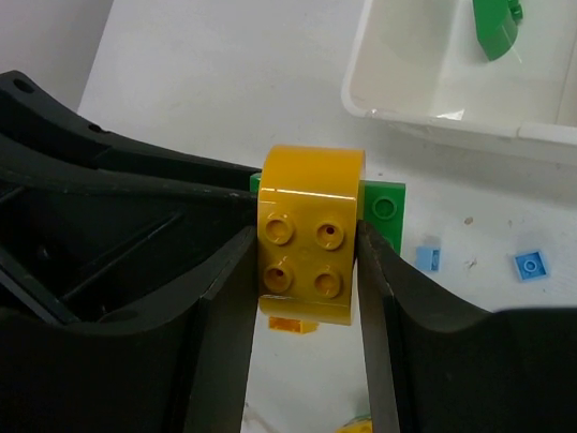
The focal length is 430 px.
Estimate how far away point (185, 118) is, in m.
0.436
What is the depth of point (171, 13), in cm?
47.9
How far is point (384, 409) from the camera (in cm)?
8.0
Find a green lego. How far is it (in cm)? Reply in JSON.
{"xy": [499, 14], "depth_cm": 24.1}
